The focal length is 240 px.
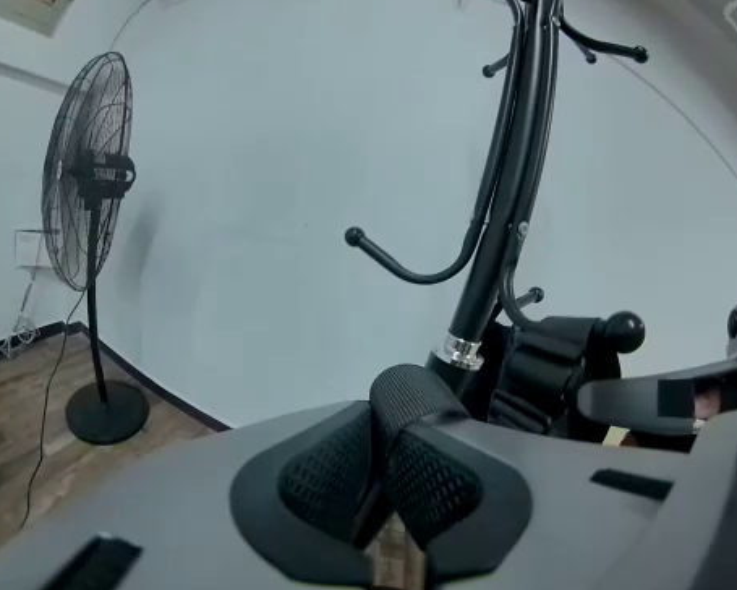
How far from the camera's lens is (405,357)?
0.847 metres

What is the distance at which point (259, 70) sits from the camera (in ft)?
2.302

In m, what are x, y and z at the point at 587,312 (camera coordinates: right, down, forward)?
(0.833, 0.074, 0.751)

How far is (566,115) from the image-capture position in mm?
620

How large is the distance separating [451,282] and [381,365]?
0.379m

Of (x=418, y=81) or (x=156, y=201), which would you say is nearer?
(x=418, y=81)

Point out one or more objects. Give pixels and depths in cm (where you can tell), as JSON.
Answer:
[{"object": "standing fan", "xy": [91, 195]}, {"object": "pole", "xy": [502, 213], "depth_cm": 18.8}, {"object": "padded black shoulder strap", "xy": [404, 431], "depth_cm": 8.6}]

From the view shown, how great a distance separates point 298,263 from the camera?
0.823m

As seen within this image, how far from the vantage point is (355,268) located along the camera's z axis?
80.4 centimetres

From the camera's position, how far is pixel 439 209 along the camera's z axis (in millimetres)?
738

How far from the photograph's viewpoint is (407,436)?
8.4cm

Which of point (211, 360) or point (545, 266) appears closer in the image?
point (545, 266)

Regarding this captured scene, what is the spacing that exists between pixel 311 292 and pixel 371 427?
765mm

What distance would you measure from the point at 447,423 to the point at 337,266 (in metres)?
0.752

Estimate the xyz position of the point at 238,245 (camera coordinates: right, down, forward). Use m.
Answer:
(-0.481, -0.180, 0.840)

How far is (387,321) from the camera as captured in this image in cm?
82.7

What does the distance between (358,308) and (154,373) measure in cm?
120.7

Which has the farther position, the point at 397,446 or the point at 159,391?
the point at 159,391
